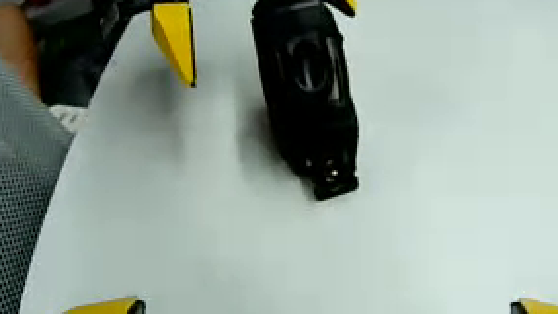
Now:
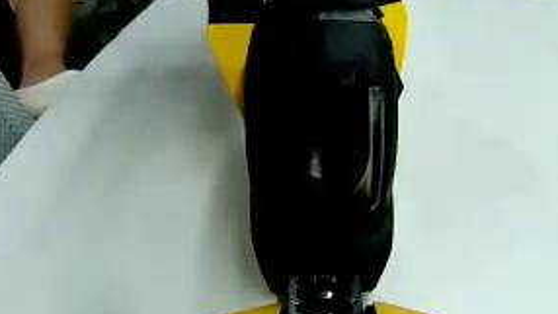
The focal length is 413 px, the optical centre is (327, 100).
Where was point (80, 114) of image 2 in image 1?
[114, 118]
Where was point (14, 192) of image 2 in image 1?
[87, 181]
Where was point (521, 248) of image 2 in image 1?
[446, 124]
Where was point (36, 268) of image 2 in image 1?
[130, 218]
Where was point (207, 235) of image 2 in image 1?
[245, 160]
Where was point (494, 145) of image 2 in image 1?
[418, 69]
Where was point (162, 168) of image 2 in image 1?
[197, 133]
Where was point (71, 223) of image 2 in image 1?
[144, 184]
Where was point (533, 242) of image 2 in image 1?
[454, 120]
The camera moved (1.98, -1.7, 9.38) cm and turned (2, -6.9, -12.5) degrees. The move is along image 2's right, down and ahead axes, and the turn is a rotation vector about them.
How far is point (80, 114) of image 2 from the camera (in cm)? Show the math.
Match in image 1: (114, 118)
Lens distortion: too large to triangulate
Depth ≈ 22.5 cm
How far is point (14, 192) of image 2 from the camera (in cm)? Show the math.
Match in image 1: (87, 181)
Lens distortion: too large to triangulate
Depth ≈ 16.3 cm
